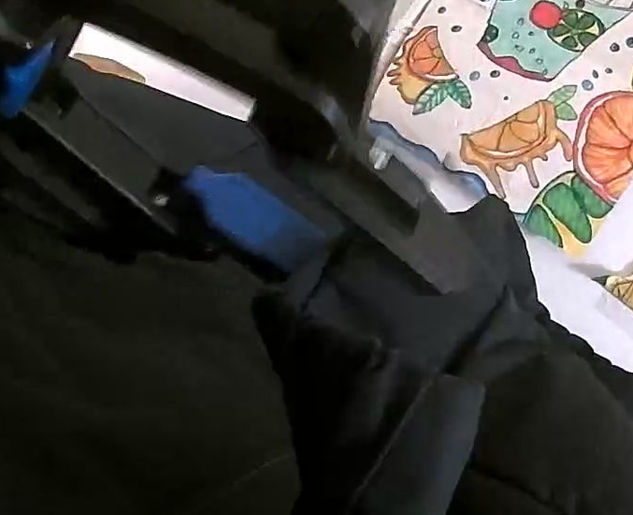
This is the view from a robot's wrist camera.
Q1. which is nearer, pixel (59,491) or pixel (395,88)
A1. pixel (59,491)

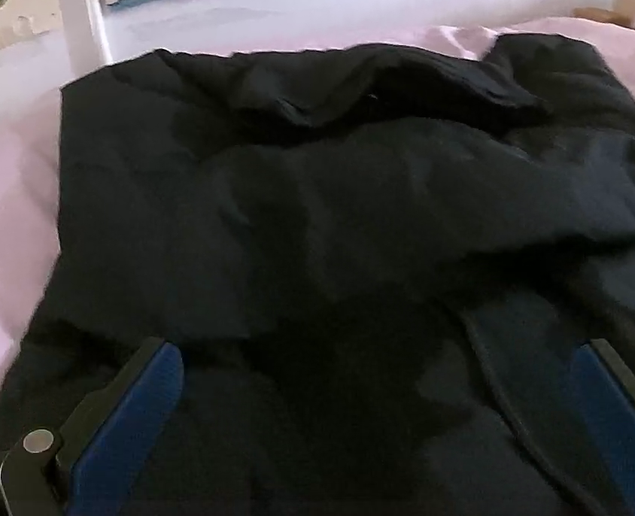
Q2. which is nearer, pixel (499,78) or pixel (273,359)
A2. pixel (273,359)

